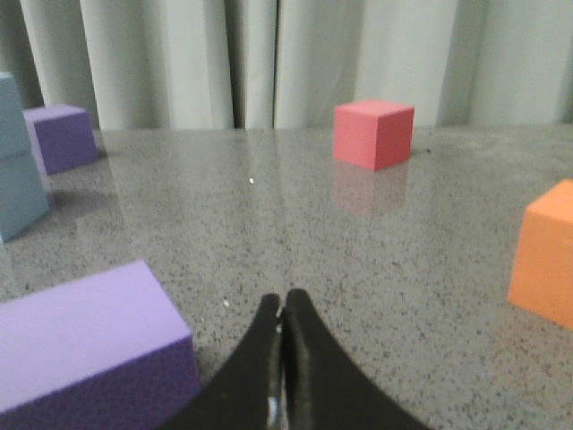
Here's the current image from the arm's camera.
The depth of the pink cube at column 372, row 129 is 446 mm.
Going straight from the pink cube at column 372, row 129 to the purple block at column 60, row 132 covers 327 mm.
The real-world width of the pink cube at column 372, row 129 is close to 83 mm.
